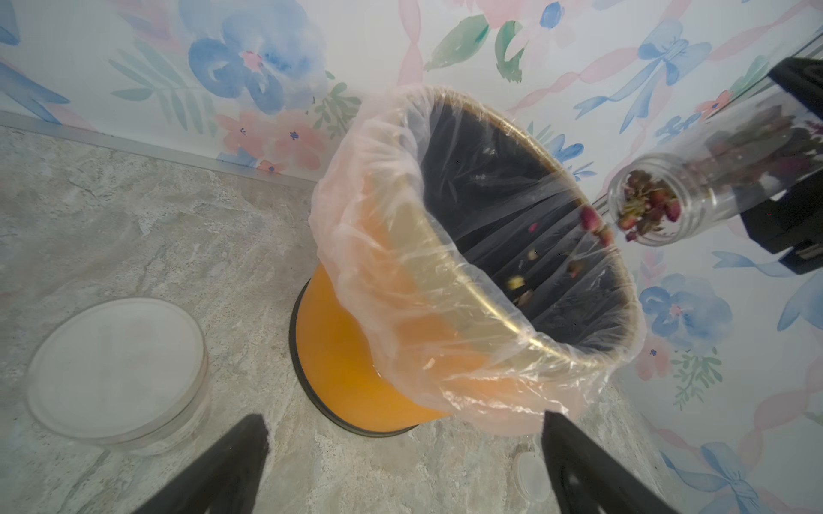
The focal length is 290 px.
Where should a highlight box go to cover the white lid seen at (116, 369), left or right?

Left

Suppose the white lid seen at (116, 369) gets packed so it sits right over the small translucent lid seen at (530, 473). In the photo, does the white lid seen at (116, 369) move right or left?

Right

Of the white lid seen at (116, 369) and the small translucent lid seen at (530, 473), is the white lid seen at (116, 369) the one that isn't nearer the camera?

No

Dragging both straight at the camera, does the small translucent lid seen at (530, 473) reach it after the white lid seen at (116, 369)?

Yes

